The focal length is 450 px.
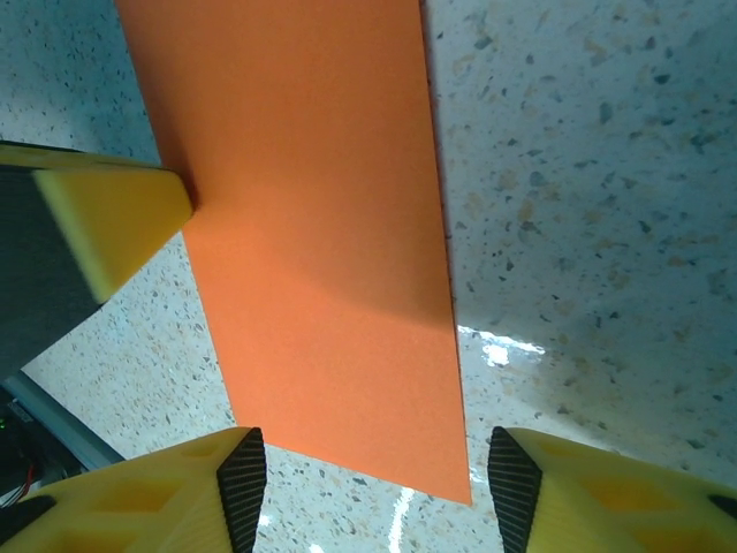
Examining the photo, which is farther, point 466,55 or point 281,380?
point 281,380

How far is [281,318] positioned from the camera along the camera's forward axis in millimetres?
146

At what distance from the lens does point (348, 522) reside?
0.161 meters

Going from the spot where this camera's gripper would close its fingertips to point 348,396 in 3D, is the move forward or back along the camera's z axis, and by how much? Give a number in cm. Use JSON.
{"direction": "forward", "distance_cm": 4.6}

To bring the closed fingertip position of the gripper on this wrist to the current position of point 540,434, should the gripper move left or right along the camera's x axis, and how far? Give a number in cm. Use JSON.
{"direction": "right", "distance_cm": 3.0}

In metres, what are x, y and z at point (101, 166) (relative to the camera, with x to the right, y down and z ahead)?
(-0.071, -0.030, 0.118)

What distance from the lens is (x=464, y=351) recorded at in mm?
109

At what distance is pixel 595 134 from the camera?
79 millimetres

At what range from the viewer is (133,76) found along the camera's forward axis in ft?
0.505

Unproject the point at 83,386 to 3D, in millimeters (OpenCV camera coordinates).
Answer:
(-186, 68, 289)

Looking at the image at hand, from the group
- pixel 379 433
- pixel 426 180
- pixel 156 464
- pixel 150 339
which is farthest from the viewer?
pixel 150 339

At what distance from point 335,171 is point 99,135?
0.123 meters

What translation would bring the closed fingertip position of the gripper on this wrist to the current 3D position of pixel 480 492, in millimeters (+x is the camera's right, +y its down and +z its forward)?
(28, 22, 27)

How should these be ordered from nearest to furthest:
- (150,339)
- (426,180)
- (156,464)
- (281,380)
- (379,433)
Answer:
(156,464)
(426,180)
(379,433)
(281,380)
(150,339)

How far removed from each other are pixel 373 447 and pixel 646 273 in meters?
0.093

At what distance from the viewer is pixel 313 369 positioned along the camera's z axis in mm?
145

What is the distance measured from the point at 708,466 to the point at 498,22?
9.2cm

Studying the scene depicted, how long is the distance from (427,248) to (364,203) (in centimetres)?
2.0

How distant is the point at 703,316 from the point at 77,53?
0.214 meters

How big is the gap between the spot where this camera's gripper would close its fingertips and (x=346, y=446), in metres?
0.059

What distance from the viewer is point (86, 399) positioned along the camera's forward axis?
0.294m

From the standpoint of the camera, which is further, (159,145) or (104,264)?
(159,145)

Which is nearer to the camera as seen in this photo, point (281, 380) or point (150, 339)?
point (281, 380)

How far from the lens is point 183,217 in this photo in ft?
0.445

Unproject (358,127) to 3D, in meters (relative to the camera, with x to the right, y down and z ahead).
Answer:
(-0.003, -0.036, 0.107)

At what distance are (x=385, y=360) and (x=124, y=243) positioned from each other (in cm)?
7.6

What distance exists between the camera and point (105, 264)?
0.373 feet
